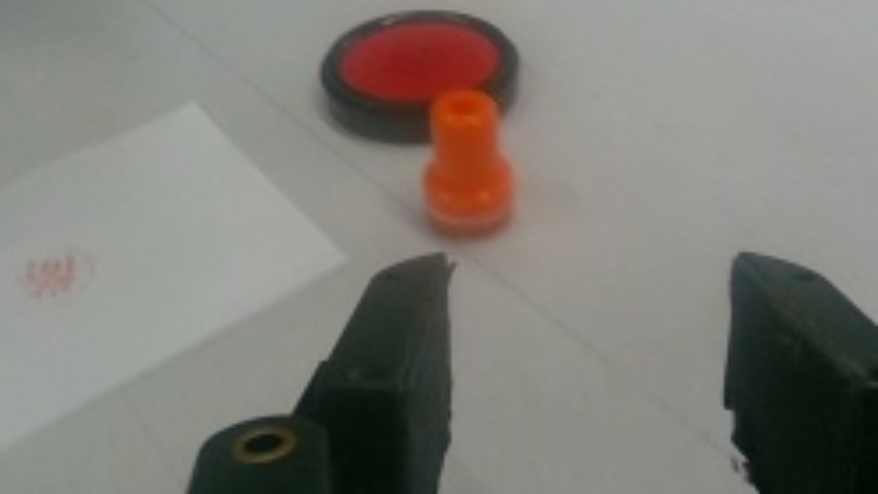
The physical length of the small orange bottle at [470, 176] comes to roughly 3.9 cm.
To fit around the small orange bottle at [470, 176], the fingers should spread 2.0 cm.
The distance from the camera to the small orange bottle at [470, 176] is 21.0 cm.
